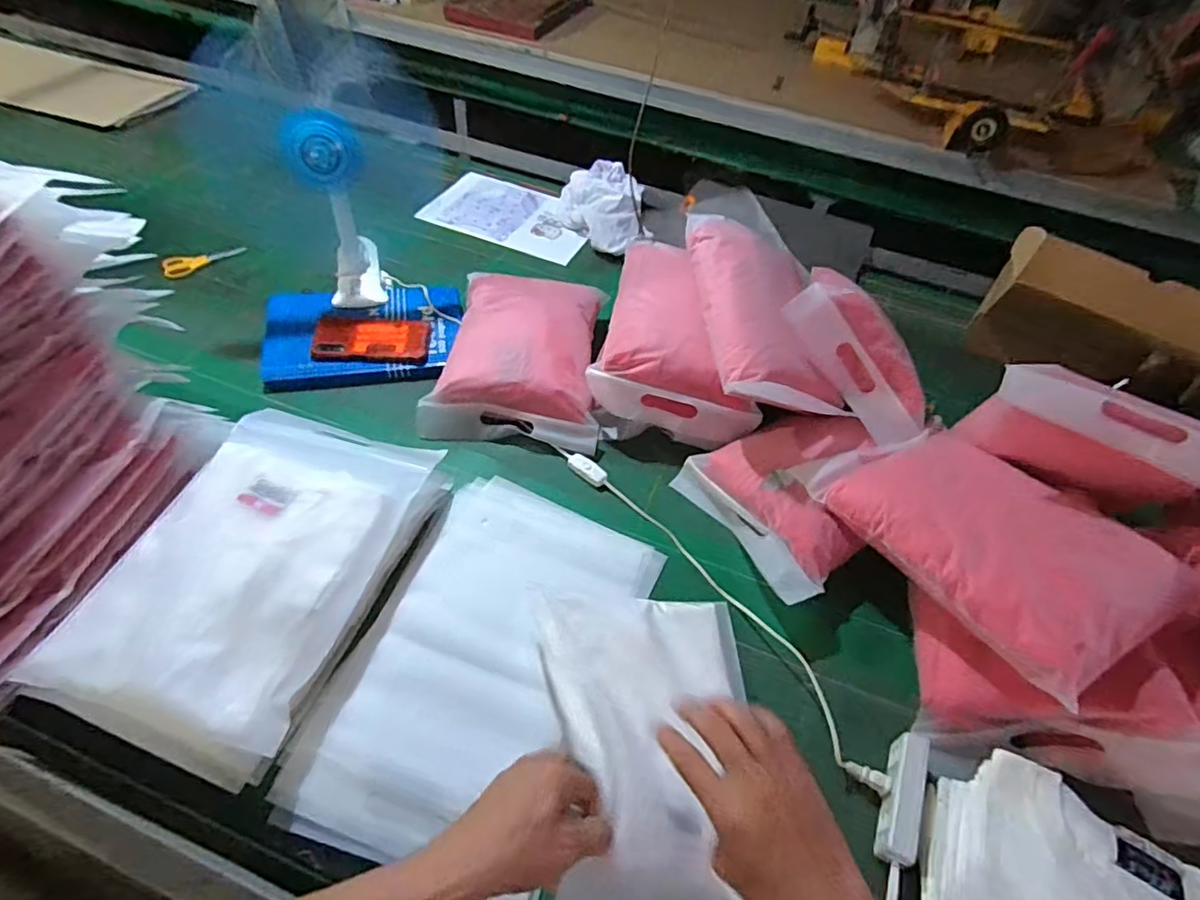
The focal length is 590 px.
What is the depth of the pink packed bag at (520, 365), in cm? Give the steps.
Edges: (415, 423), (598, 423)
Real span parallel to the image plane ≈ 25.9 cm
Span in the image = 598 − 415 = 183 px
Distance from the camera = focal length × real span ÷ span in the image = 590 × 25.9 ÷ 183 = 83.5 cm
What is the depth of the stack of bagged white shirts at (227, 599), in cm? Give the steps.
Edges: (333, 427), (124, 741)
Real span parallel to the image plane ≈ 39.7 cm
Span in the image = √((333 − 124)² + (741 − 427)²) = 377 px
Distance from the camera = focal length × real span ÷ span in the image = 590 × 39.7 ÷ 377 = 62.1 cm
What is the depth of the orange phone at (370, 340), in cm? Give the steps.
Edges: (312, 339), (429, 342)
Real span parallel to the image plane ≈ 17.0 cm
Span in the image = √((429 − 312)² + (342 − 339)²) = 117 px
Distance from the camera = focal length × real span ÷ span in the image = 590 × 17.0 ÷ 117 = 85.7 cm
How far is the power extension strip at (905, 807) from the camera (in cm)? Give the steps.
Edges: (914, 732), (892, 865)
Real span parallel to the image plane ≈ 12.3 cm
Span in the image = √((914 − 892)² + (865 − 732)²) = 135 px
Distance from the camera = focal length × real span ÷ span in the image = 590 × 12.3 ÷ 135 = 53.8 cm
